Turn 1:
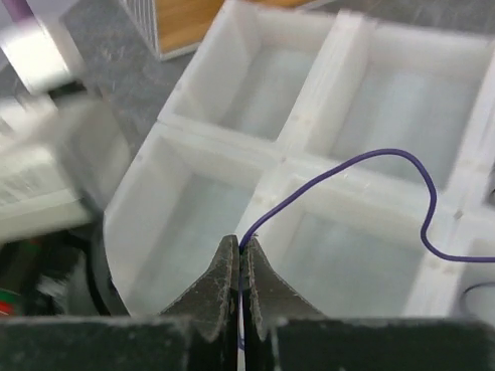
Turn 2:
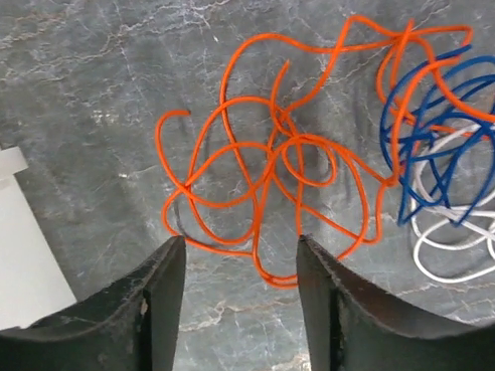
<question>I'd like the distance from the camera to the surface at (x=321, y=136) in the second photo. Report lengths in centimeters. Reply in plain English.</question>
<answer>15.4 centimetres from the camera.</answer>
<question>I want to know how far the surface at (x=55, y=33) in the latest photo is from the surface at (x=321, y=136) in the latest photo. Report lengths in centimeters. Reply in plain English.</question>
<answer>Around 11.4 centimetres, point to point.</answer>
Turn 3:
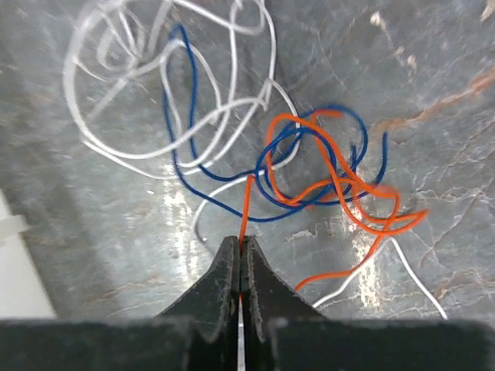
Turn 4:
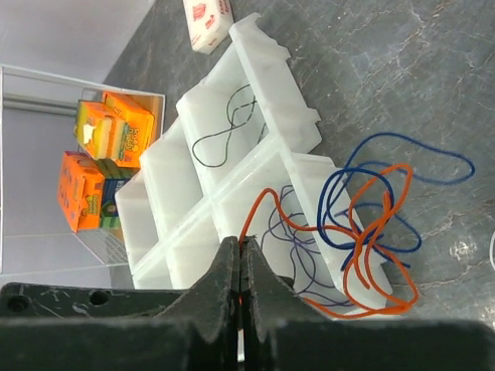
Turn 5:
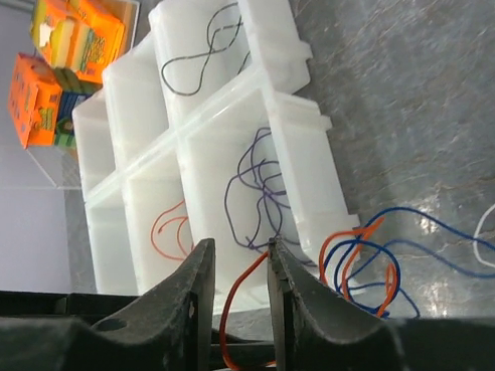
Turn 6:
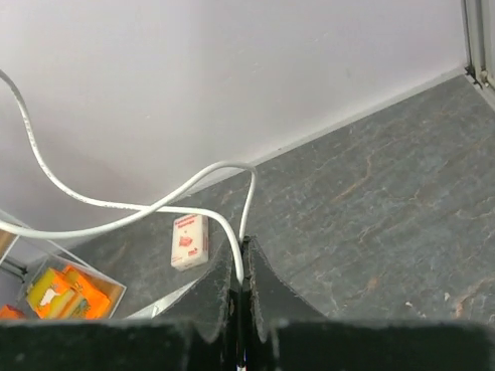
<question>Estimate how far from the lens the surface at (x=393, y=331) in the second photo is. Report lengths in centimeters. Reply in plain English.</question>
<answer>Looks like 6.1 centimetres.</answer>
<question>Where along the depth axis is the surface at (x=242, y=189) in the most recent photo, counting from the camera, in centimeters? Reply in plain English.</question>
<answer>I'd say 80.1 centimetres.</answer>
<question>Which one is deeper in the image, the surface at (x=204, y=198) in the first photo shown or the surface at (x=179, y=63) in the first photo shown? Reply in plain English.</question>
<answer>Looks like the surface at (x=179, y=63) in the first photo shown.</answer>
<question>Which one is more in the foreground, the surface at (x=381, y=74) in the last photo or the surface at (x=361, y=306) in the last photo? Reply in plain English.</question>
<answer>The surface at (x=361, y=306) in the last photo.</answer>
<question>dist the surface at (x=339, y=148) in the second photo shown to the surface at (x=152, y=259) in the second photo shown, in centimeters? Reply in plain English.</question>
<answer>Estimated: 9.1 centimetres.</answer>
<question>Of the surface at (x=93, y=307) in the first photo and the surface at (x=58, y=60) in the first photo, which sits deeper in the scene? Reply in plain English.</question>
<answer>The surface at (x=93, y=307) in the first photo is further.</answer>
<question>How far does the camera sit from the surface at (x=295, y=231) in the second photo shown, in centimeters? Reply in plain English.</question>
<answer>17.8 centimetres or so.</answer>
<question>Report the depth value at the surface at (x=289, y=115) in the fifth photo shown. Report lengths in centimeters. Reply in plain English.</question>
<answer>I'd estimate 30.4 centimetres.</answer>
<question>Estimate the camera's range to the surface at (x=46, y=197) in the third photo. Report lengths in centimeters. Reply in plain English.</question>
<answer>22.5 centimetres.</answer>
